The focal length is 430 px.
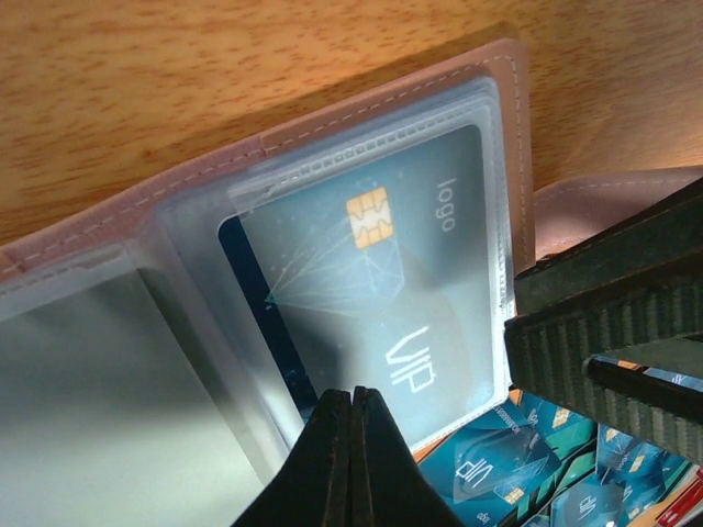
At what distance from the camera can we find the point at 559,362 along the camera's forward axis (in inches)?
3.26

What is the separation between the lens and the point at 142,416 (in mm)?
87

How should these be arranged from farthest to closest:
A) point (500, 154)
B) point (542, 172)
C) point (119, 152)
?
1. point (542, 172)
2. point (500, 154)
3. point (119, 152)

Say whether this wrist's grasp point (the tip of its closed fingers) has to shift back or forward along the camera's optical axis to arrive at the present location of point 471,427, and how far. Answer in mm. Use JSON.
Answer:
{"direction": "forward", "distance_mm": 60}

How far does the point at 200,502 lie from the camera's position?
0.338 ft

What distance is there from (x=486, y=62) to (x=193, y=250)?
7.0 centimetres

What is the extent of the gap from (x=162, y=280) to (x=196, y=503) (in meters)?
0.061

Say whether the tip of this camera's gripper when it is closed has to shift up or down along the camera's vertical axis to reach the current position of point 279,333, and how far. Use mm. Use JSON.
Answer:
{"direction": "up", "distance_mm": 19}

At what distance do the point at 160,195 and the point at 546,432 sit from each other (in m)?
0.180

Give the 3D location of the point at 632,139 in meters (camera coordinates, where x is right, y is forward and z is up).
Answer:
(0.080, 0.120, 0.034)

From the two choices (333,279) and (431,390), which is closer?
(333,279)

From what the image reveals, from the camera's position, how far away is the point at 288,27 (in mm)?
71

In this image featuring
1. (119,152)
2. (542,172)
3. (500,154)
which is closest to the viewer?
(119,152)

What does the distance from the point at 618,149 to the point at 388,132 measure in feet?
0.267

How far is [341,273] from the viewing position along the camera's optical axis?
0.086m

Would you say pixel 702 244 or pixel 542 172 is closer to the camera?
pixel 702 244

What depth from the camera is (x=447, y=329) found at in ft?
0.350

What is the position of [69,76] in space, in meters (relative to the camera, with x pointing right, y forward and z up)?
(-0.041, 0.062, 0.027)

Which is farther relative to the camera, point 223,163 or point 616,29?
point 616,29

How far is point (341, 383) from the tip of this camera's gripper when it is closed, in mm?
7

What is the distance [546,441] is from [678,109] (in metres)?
0.138

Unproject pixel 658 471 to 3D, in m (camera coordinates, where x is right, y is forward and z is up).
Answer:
(0.188, 0.258, -0.128)

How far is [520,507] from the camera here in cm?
20.4

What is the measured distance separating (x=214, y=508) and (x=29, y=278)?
0.072m

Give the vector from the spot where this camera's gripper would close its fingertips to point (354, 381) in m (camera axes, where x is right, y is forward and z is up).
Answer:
(0.001, 0.006, 0.005)

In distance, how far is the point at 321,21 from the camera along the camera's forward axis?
0.073 metres

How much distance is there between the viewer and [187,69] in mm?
68
